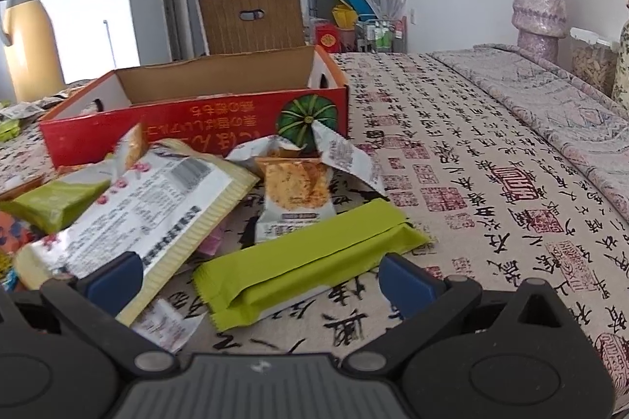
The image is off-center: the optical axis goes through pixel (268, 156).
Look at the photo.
In the camera's frame, with x right, y down, z forward, what is the (x, y, z) position of the long lime green packet in millimetres?
=> (25, 50, 194)
